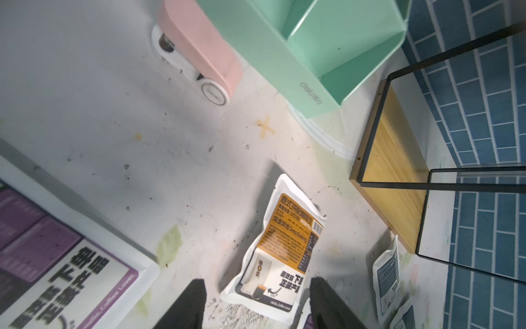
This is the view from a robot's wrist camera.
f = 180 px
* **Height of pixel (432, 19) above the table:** 4.4cm.
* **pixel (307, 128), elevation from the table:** 0.0cm.
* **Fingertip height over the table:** 7.3cm.
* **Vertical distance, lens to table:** 15.2cm.
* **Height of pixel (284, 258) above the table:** 1.7cm.
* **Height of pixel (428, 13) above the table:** 4.2cm.
